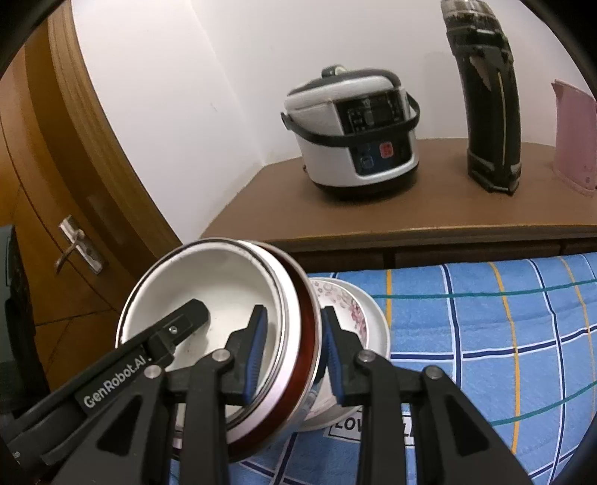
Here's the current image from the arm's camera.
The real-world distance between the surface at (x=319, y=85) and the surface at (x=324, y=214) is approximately 205 mm.
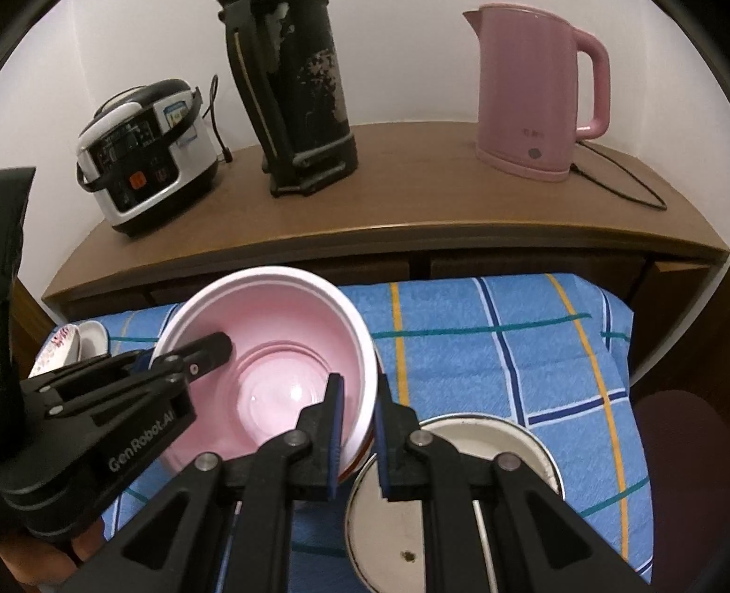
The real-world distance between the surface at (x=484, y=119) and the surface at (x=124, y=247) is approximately 546 mm.
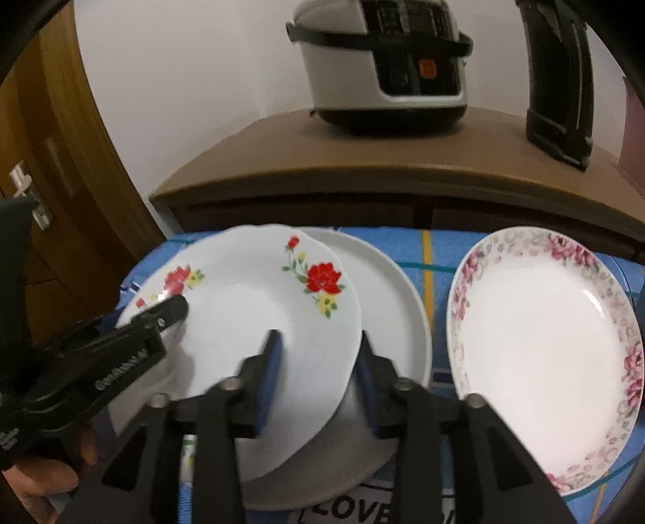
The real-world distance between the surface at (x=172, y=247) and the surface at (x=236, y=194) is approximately 100 mm.
